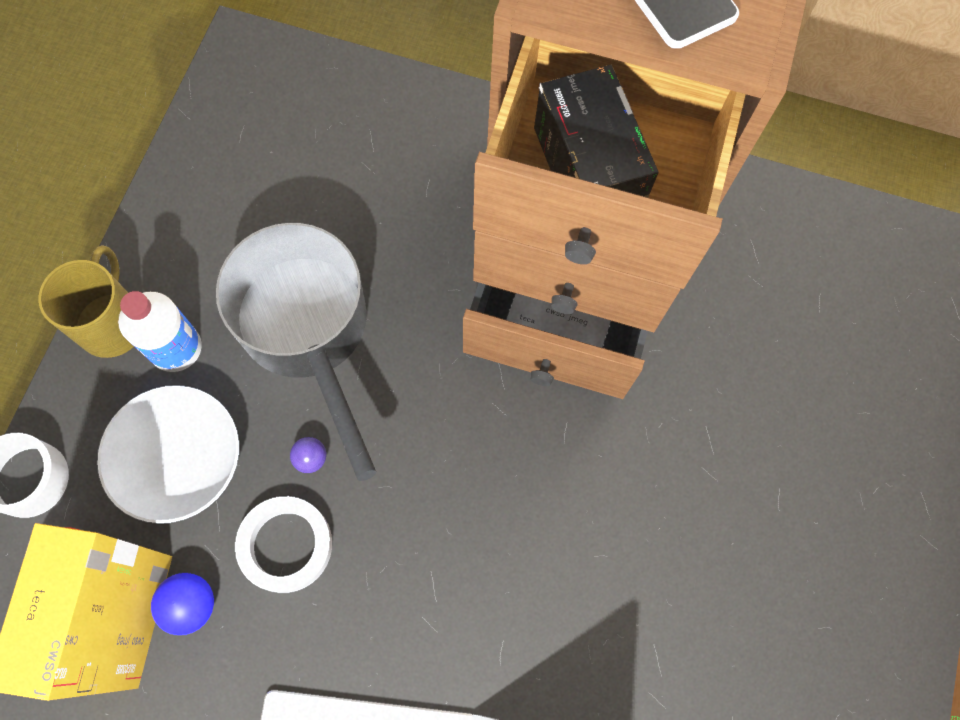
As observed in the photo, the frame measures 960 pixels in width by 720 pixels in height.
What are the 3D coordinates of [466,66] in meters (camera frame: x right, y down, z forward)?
(-0.034, -0.748, 2.223)

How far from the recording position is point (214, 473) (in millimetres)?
1048

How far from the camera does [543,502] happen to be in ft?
3.453

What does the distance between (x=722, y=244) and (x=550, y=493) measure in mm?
411

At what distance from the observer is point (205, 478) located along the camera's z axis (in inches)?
41.26

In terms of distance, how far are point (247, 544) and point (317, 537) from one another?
0.080m

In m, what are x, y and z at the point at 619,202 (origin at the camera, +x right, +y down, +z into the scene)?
(0.114, -0.129, 0.711)

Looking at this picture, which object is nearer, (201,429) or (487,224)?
(487,224)

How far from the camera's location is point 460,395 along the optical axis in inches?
42.99

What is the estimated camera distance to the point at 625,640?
100.5cm

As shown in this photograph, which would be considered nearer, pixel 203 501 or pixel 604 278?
pixel 604 278

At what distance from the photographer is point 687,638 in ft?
3.304

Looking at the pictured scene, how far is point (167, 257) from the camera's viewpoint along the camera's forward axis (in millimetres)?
1142

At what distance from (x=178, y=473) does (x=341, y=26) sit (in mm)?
1563

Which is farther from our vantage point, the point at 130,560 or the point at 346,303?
the point at 346,303

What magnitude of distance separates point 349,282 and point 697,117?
487 millimetres

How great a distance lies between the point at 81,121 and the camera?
84.59 inches
